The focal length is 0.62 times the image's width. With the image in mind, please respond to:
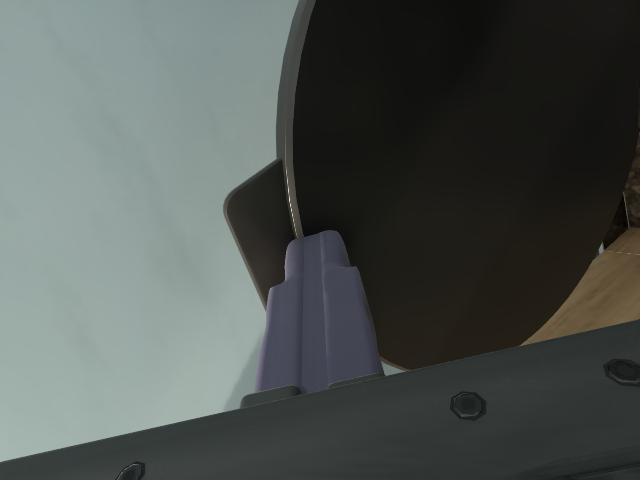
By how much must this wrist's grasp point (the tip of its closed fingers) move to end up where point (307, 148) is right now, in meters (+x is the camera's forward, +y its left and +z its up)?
(-0.011, 0.004, 0.038)

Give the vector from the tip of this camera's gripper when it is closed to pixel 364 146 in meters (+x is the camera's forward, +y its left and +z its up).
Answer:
(0.001, -0.017, 0.042)

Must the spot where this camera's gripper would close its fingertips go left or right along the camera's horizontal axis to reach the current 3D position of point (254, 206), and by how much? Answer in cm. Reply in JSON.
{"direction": "left", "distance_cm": 2.2}

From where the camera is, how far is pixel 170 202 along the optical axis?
1.032ft

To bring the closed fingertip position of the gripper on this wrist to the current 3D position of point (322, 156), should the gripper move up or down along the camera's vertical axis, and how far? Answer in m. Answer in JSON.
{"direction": "up", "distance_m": 0.036}

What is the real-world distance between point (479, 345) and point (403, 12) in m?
0.170

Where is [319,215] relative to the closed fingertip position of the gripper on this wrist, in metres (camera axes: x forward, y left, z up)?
(-0.002, 0.000, 0.015)

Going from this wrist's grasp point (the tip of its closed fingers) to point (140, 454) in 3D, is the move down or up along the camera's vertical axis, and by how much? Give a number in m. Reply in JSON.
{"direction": "down", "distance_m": 0.027}

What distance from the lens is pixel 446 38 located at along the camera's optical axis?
0.528 ft

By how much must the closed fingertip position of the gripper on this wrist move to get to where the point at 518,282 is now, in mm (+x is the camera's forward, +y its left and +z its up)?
(75, -112, -17)

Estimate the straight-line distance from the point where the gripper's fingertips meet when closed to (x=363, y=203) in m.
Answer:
0.028

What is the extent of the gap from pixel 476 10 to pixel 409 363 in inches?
6.20

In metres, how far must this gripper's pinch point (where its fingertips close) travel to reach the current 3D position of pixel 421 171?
0.058

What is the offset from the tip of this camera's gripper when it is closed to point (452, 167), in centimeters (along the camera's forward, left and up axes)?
(2.7, -5.9, 3.8)

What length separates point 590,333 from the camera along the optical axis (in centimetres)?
6.0

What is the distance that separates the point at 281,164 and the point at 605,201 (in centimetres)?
22.5

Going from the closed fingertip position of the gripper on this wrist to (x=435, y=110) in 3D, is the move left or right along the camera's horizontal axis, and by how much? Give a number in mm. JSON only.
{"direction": "right", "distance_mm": 48}

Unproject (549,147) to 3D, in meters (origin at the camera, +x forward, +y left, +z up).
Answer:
(0.213, -0.120, 0.048)

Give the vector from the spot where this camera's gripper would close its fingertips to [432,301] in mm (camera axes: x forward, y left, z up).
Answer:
(42, -54, -23)

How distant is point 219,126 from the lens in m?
0.327
